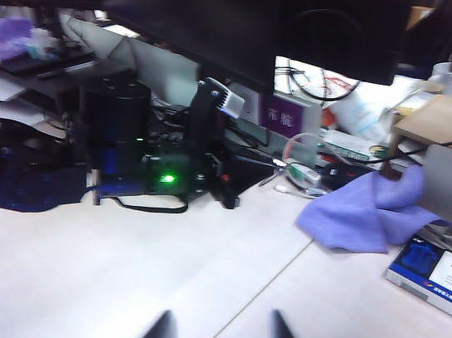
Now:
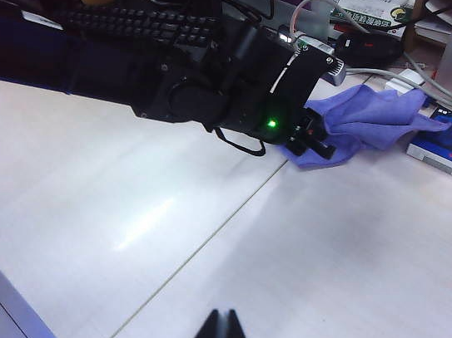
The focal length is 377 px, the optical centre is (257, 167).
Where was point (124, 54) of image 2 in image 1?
moved
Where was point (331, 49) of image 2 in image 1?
[318, 175]
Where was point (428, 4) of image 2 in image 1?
[400, 146]
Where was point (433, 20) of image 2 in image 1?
[405, 159]
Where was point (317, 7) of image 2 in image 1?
[307, 140]
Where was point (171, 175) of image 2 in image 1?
[165, 286]
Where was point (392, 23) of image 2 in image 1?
[370, 158]
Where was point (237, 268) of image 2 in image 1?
out of view
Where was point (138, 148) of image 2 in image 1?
[136, 257]
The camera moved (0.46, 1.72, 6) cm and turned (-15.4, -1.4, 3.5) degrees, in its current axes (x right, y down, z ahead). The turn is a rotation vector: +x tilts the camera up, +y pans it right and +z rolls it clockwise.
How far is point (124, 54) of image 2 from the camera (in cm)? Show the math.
In image 1: it moved, so can't triangulate
Depth by eye ≈ 31.3 cm
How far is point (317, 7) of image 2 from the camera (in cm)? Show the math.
In image 1: (307, 140)
Lens distortion: small
Corrected for the turn = (307, 140) rotated by (15.4, 1.4, -3.5) degrees = (315, 30)
Parallax in y = 30 − 7 = 23 px
Pixels from centre = 30 − 167 = -137 px
Depth = (focal length × move down − pixels from centre × move ahead) / parallax = (377 × 1.72 − (-137) × 6) / 23 = (648.44 − (-822)) / 23 = 1470.44 / 23 = 63.9 cm
